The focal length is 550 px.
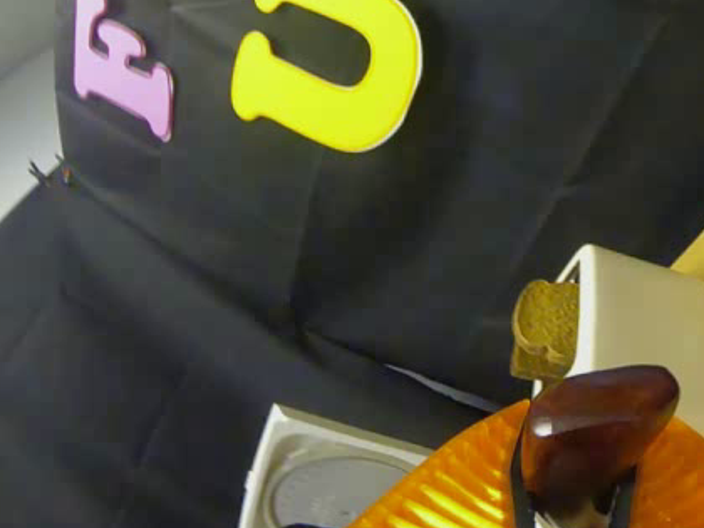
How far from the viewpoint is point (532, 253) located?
2.614 feet

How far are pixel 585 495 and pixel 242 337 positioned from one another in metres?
0.995

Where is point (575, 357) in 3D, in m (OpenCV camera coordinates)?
(0.181, 0.095, 0.423)

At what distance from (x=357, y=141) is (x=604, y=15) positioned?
1.349ft

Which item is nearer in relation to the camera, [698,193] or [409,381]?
[698,193]

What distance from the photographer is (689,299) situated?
45.3 centimetres

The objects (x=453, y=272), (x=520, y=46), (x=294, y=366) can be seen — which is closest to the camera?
(x=520, y=46)

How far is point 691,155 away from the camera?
566 mm

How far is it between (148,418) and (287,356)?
50.9 cm

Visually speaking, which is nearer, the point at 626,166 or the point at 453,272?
the point at 626,166

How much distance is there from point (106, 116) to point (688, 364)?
1063 millimetres

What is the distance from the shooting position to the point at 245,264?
101.9cm

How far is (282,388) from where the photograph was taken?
1.071 m

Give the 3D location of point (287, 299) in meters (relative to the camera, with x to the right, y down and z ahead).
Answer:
(-0.128, 0.078, 1.050)

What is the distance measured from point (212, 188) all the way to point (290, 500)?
646mm

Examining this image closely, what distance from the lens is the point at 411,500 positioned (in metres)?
0.100

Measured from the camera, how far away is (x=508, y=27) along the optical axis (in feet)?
1.866

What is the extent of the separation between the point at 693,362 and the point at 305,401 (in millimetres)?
802

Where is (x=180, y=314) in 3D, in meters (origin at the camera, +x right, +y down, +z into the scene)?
(-0.362, 0.125, 1.076)

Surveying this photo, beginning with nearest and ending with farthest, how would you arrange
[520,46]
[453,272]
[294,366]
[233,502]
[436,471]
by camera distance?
[436,471] < [520,46] < [453,272] < [294,366] < [233,502]

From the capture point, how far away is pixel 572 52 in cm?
55.2

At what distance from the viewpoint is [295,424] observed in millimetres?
503

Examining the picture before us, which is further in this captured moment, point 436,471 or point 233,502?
point 233,502
